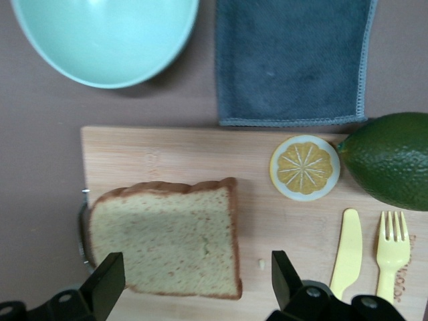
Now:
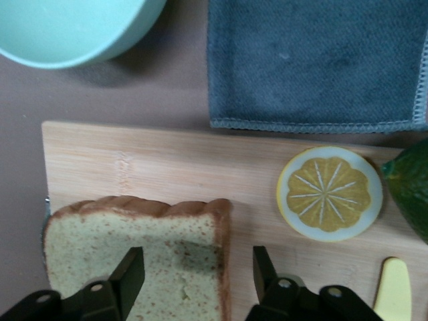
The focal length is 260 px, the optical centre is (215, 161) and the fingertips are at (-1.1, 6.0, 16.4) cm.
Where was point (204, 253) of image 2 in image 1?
[221, 217]
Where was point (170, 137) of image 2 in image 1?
[190, 134]
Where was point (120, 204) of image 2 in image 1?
[154, 187]
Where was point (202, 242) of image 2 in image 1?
[219, 209]
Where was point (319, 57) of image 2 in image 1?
[294, 74]
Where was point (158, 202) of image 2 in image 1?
[180, 184]
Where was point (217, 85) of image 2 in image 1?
[224, 95]
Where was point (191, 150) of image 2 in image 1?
[206, 143]
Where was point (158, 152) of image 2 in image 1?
[180, 146]
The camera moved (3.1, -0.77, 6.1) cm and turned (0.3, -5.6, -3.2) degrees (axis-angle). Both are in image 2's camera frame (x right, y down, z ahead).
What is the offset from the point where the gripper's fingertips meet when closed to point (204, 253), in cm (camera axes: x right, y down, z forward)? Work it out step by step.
In image 1: (221, 217)
Lens distortion: small
Corrected for the turn = (221, 217) rotated by (-0.3, 5.6, 3.2) degrees = (243, 220)
Disparity in x = 243 - 204 = 39 px
Pixels from centre = 243 - 215 = 28 px
Depth = (focal length * move right - pixels from centre * move ahead) / disparity = (260 * 3.1 - 28 * 6.1) / 39 = (806 - 170.8) / 39 = 635.2 / 39 = 16.3 cm
Right of the camera = (x - centre x) * depth / focal length = (204 - 215) * 16.3 / 260 = -0.7 cm
Down from the camera = (y - centre y) * depth / focal length = (253 - 161) * 16.3 / 260 = 5.8 cm
Offset = (right, down, depth) - fingertips = (-0.7, 5.8, 16.3) - (-1.1, 6.0, 16.4) = (0.4, -0.2, -0.1) cm
If I closed now, would that point be between the fingertips? yes
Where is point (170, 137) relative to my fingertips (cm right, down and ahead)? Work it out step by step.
In image 1: (190, 134)
Lens distortion: small
Corrected for the turn = (190, 134) rotated by (-0.3, 5.6, 3.2) degrees = (217, 135)
Disparity in x = 217 - 170 = 47 px
Pixels from centre = 217 - 215 = 2 px
Depth = (focal length * move right - pixels from centre * move ahead) / disparity = (260 * 3.1 - 2 * 6.1) / 47 = (806 - 12.2) / 47 = 793.8 / 47 = 16.9 cm
Right of the camera = (x - centre x) * depth / focal length = (170 - 215) * 16.9 / 260 = -2.9 cm
Down from the camera = (y - centre y) * depth / focal length = (137 - 161) * 16.9 / 260 = -1.6 cm
Offset = (right, down, depth) - fingertips = (-2.9, -1.6, 16.9) - (-1.1, 6.0, 16.4) = (-1.8, -7.6, 0.5) cm
If I closed now, would that point be between the fingertips? no
